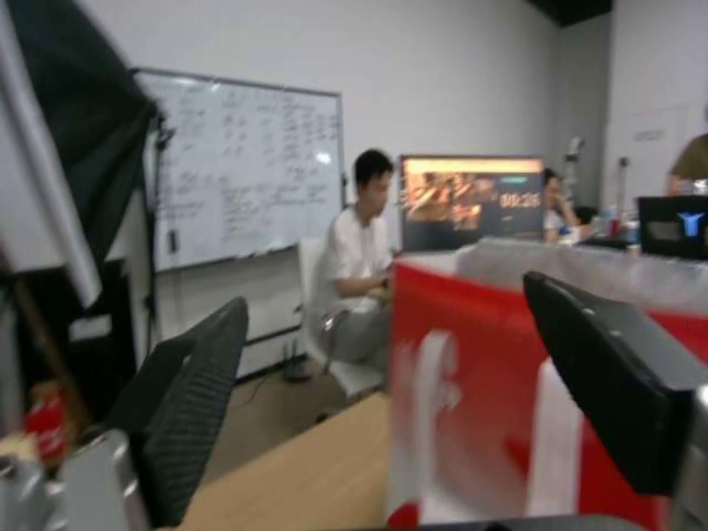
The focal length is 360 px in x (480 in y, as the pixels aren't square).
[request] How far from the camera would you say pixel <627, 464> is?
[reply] ~8.2 centimetres.
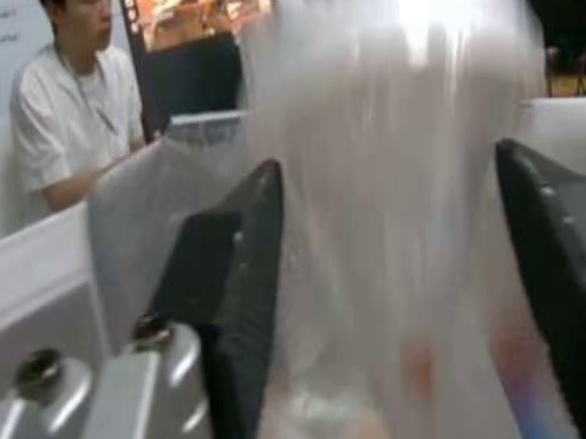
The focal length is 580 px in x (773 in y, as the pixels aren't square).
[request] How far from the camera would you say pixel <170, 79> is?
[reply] ~119.5 centimetres.
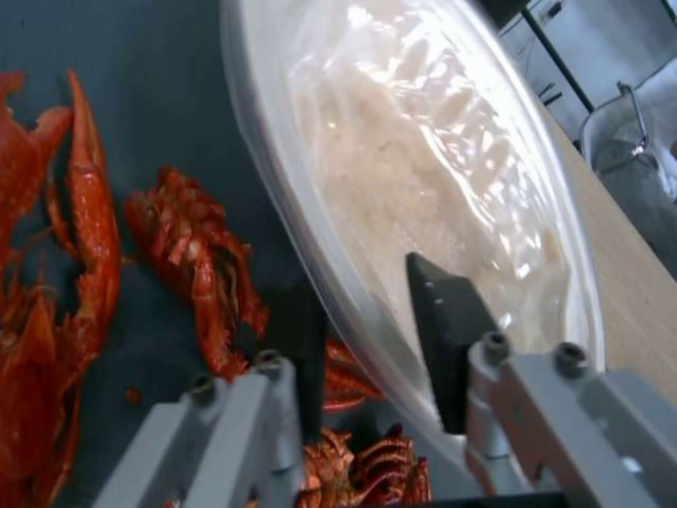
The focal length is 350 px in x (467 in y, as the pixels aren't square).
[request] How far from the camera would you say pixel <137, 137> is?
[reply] ~15.0 centimetres.
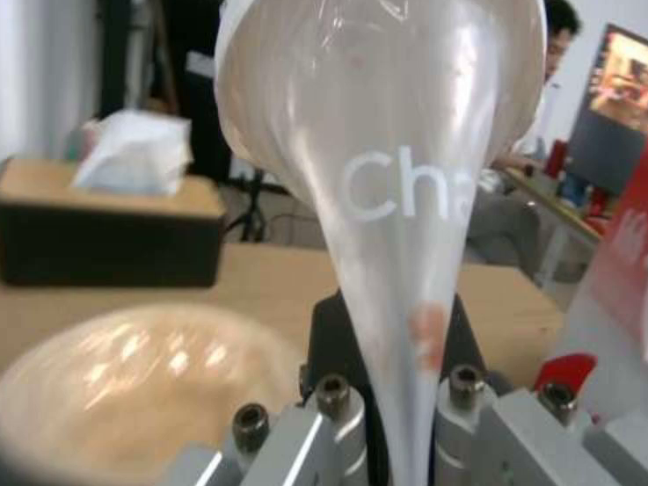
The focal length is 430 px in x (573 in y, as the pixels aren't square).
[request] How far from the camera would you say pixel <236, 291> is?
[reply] ~59.2 centimetres.
